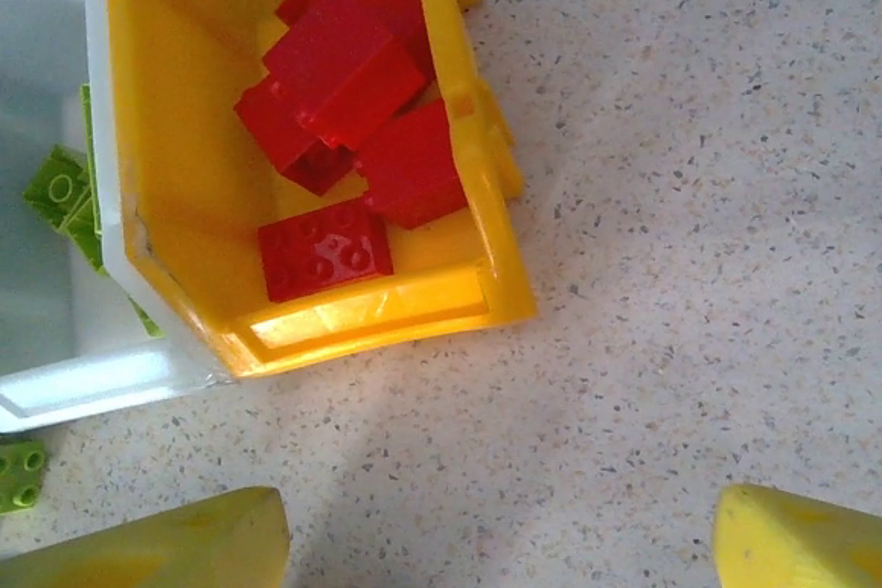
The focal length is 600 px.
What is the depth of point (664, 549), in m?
0.211
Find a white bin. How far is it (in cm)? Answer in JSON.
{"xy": [92, 383], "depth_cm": 23.6}
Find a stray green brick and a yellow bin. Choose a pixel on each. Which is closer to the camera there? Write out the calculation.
Stray green brick: at (19, 472), depth ≈ 27.4 cm
Yellow bin: at (168, 78), depth ≈ 21.4 cm
Depths: 21.4 < 27.4
Answer: yellow bin
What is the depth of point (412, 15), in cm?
22.3
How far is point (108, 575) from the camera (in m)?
0.070
